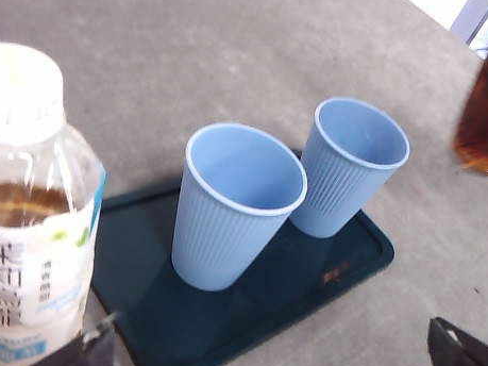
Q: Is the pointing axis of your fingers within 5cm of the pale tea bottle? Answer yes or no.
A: No.
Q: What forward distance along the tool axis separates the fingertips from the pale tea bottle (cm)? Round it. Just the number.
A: 5
